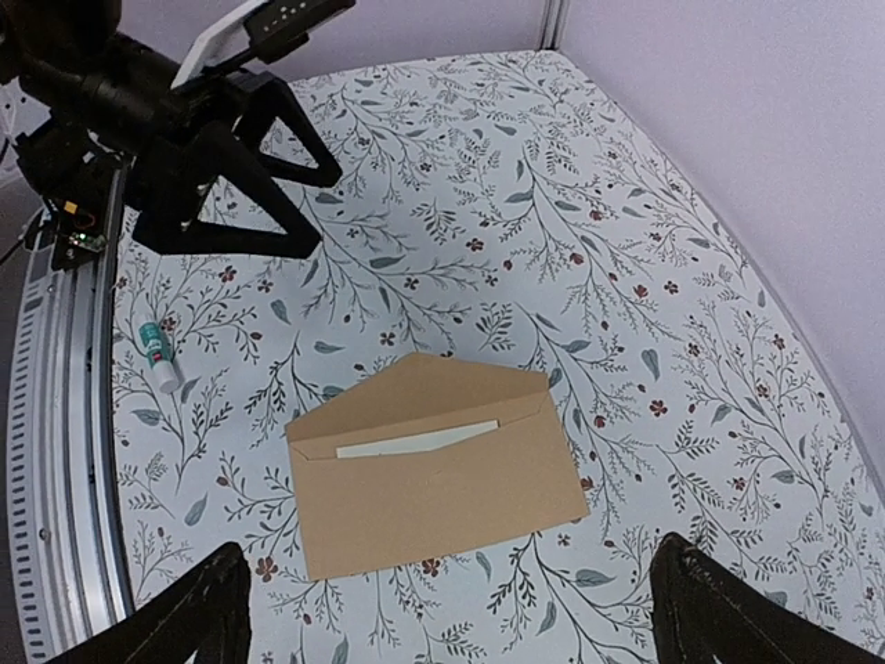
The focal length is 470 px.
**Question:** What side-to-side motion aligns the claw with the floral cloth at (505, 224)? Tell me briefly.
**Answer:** Looks like 6.5 cm to the right.

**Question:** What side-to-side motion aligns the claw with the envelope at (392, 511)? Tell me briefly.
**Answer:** Looks like 3.9 cm to the left.

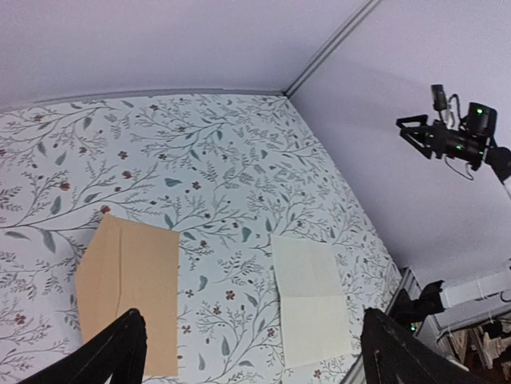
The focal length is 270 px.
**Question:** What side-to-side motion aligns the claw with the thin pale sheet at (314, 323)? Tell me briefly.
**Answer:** Looks like 11.6 cm to the right.

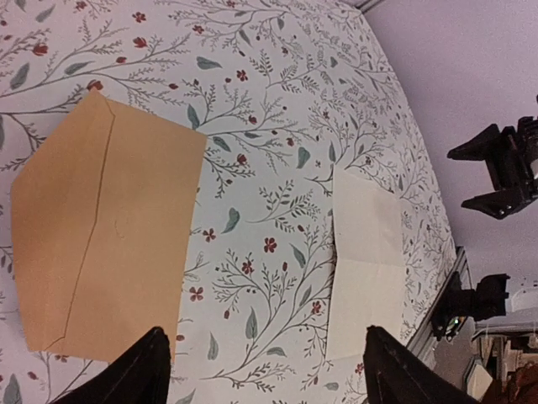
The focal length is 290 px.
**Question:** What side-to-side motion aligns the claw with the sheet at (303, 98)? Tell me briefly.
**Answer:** Looks like 5.0 cm to the right.

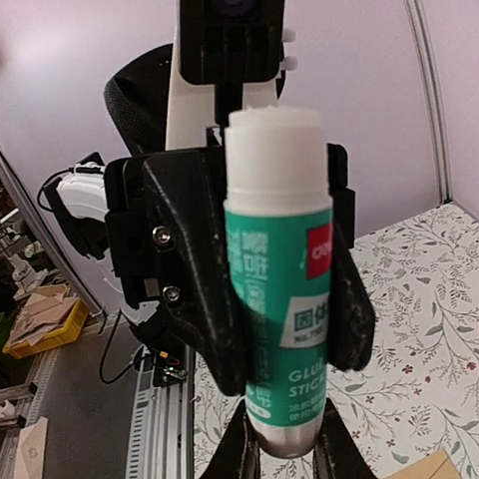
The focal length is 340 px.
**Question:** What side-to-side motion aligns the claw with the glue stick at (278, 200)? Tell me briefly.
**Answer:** Looks like 0.2 cm to the left.

